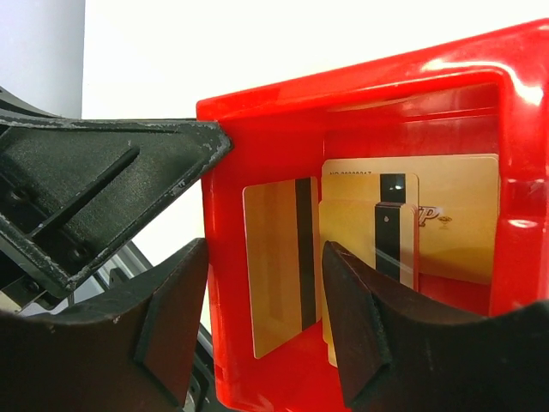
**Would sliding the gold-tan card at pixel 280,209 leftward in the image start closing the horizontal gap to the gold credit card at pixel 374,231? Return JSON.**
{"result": "no"}

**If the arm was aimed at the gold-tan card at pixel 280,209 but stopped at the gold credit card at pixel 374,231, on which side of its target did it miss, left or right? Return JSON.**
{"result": "right"}

